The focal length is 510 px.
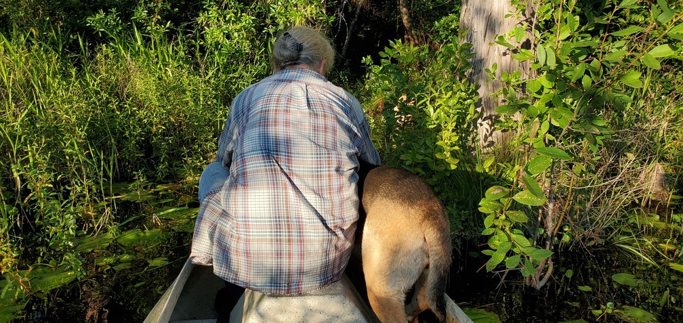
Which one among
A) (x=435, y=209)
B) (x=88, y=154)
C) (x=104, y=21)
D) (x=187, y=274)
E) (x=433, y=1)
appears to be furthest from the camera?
(x=433, y=1)

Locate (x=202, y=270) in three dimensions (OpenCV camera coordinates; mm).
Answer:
(-1000, 788, 3715)

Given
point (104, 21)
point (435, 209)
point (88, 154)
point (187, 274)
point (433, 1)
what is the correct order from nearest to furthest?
point (435, 209)
point (187, 274)
point (88, 154)
point (104, 21)
point (433, 1)

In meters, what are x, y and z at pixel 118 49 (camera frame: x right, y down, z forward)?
(-3.02, -1.53, 6.98)

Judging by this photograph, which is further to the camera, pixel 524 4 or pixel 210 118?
pixel 210 118

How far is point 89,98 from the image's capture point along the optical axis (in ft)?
19.4

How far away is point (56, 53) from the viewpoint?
6895 mm

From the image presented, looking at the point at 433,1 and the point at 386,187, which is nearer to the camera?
the point at 386,187

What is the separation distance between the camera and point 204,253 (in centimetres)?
296

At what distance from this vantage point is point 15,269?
403cm

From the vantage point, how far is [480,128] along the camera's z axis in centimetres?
500

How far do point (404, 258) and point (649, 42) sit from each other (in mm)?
3771

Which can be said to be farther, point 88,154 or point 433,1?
point 433,1

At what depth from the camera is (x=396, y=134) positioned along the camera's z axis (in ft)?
17.0

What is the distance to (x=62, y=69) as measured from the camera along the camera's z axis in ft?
20.8

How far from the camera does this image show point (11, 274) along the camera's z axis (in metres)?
3.88

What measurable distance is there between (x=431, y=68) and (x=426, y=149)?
2.66 ft

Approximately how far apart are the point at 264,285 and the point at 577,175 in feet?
9.76

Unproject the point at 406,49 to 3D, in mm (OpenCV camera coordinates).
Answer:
(597, -1026, 4695)

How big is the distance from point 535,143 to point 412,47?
196cm

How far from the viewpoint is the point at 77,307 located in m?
3.84

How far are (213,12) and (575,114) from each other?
572 centimetres

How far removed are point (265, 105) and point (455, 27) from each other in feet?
17.3
